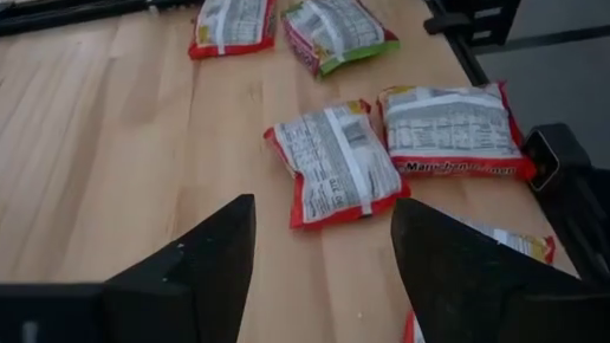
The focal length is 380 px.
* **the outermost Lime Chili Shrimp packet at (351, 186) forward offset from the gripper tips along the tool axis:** 21.3 cm
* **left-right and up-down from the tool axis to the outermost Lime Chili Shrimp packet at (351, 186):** Right by 3.9 cm, down by 9.2 cm
